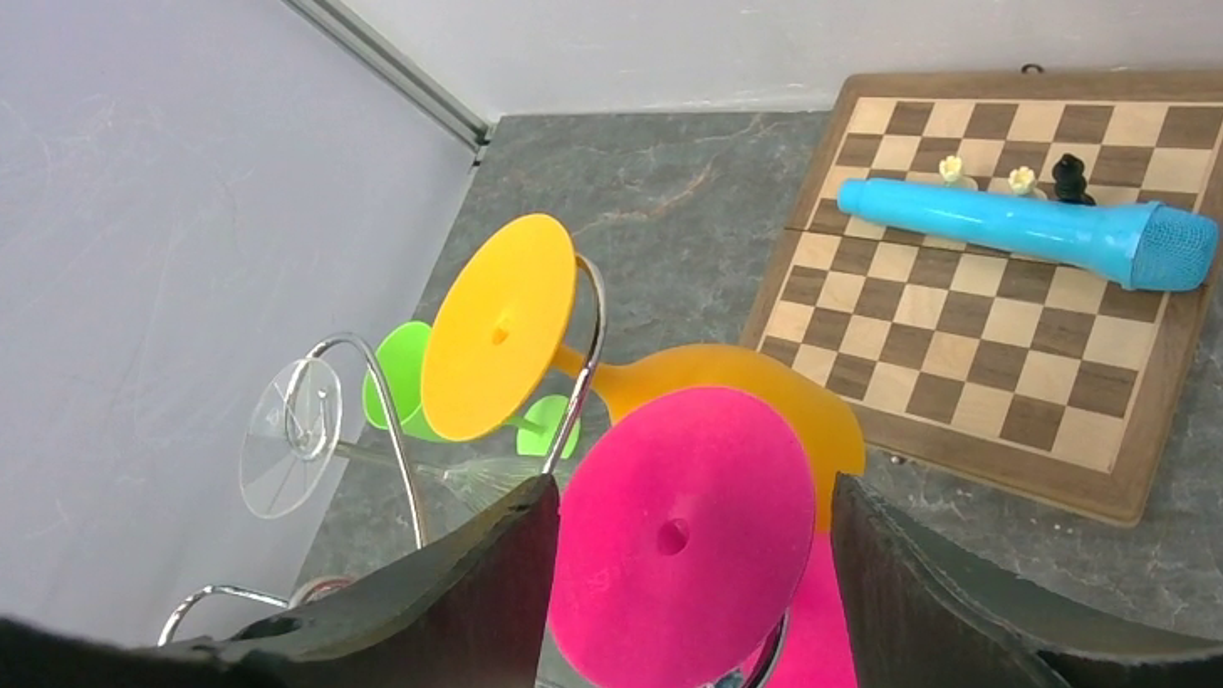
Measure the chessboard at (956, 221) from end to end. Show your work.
Actual size: about 29.0 cm
Endpoints: (809, 174), (1206, 303)
Size in the image = sqrt((1206 - 809)^2 + (303 - 174)^2) = 417 px
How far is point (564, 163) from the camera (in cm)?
78.4
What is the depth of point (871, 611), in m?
0.114
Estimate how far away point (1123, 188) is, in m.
0.452
